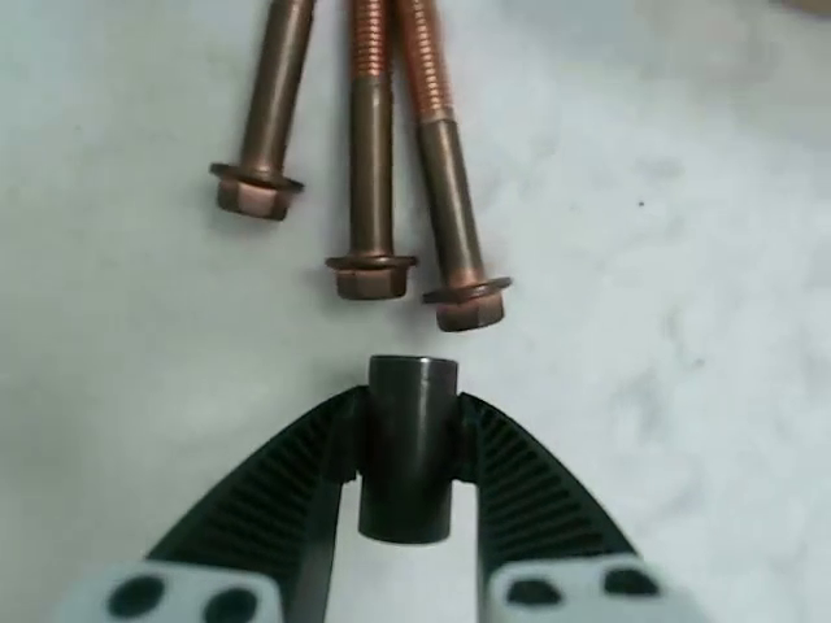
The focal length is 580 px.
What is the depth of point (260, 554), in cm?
8.2
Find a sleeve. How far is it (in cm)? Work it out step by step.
Pixel: (405, 474)
Edges: (403, 543), (417, 356)
Size in pixels = √((417 - 403)² + (543 - 356)²) = 188 px
Real size ≈ 3.7 cm
Distance from the camera = focal length · real size / size in pixels = 580 · 3.7 / 188 = 11.4 cm
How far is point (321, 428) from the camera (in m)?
0.111
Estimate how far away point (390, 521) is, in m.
0.115
